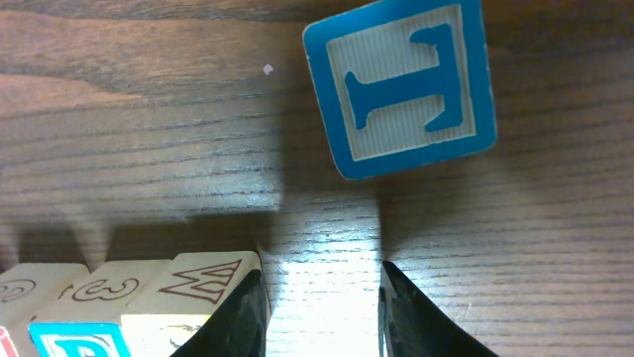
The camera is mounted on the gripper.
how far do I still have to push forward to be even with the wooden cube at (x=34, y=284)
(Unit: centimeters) 1.1 cm.
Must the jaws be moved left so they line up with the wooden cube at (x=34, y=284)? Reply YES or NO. YES.
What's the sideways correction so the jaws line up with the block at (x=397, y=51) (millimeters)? 15 mm to the right.
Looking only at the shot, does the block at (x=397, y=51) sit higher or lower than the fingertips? Higher.
